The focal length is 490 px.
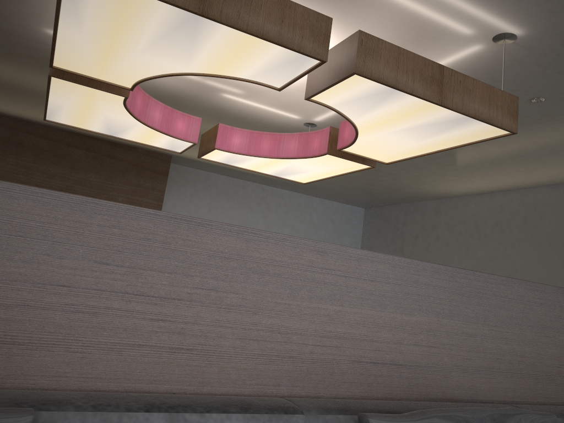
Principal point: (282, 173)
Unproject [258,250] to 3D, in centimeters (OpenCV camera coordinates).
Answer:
(-6, 19, 121)

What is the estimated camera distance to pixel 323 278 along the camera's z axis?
4.20 ft

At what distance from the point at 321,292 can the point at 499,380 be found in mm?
710

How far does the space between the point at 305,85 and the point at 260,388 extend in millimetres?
3114

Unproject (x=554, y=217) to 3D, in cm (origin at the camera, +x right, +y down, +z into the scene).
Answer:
(324, 53, 580)

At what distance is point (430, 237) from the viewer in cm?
753

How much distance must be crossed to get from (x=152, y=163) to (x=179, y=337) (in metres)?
6.15

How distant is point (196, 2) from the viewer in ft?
6.45

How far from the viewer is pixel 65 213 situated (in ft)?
3.34

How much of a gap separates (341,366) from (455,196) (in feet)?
21.0

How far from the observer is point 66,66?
8.97ft

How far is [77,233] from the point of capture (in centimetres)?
103

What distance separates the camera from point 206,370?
1109mm

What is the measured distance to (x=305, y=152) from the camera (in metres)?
3.92

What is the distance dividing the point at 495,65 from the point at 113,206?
2.95 metres

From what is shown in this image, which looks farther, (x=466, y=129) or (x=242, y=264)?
(x=466, y=129)

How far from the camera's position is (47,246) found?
100 cm

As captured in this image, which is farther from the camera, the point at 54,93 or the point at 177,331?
the point at 54,93

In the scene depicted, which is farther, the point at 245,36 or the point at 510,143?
the point at 510,143

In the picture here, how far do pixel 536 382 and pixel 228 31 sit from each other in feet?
5.73

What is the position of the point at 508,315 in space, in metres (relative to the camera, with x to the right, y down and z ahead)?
(0.73, 0.46, 1.58)

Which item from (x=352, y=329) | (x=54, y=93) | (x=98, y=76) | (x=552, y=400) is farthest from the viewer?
(x=54, y=93)

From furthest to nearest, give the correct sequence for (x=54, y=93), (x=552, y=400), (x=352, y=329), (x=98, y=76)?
(x=54, y=93), (x=98, y=76), (x=552, y=400), (x=352, y=329)
